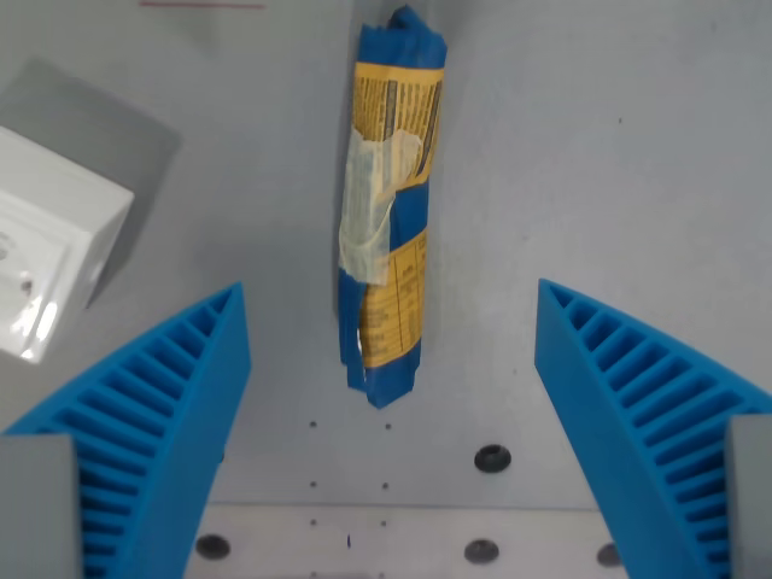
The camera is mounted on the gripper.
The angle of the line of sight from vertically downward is 26°.
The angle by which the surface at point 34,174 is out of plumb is 2°.
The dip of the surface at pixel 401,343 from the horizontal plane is 43°.
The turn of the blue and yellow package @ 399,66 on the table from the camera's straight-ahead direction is 3°.
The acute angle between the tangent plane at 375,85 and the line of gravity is 40°.
